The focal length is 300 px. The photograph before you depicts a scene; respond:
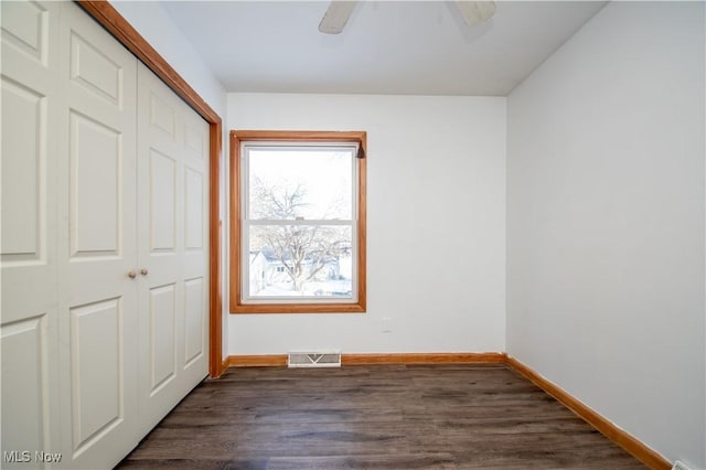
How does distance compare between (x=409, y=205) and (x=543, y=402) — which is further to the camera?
(x=409, y=205)

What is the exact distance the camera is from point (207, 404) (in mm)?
2062

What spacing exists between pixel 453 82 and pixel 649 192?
1658 mm

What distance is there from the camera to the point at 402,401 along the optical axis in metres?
2.11

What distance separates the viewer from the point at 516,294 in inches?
105

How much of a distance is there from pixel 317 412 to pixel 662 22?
2821 mm

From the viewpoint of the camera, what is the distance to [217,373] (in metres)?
2.48

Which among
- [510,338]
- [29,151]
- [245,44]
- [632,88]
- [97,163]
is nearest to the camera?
[29,151]

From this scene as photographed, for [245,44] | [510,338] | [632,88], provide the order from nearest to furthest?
[632,88] → [245,44] → [510,338]

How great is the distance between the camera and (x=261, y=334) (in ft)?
9.04

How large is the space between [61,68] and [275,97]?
176 centimetres

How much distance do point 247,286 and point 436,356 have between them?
6.17ft

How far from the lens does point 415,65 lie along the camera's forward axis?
234 centimetres

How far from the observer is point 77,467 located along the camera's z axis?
1.25 metres

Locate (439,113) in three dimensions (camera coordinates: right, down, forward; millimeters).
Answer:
(810, -1141, 2830)

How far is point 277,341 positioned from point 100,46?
233 cm

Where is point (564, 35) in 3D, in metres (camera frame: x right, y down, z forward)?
(1.40, -1.32, 2.00)

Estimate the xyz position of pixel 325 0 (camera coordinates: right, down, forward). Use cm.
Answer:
(-15, -132, 171)

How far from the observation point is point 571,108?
2.04 m

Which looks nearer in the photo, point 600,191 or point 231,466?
point 231,466

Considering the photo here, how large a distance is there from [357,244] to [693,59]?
2281mm

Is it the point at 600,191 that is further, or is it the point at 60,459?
the point at 600,191

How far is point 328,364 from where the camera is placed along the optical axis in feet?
8.89
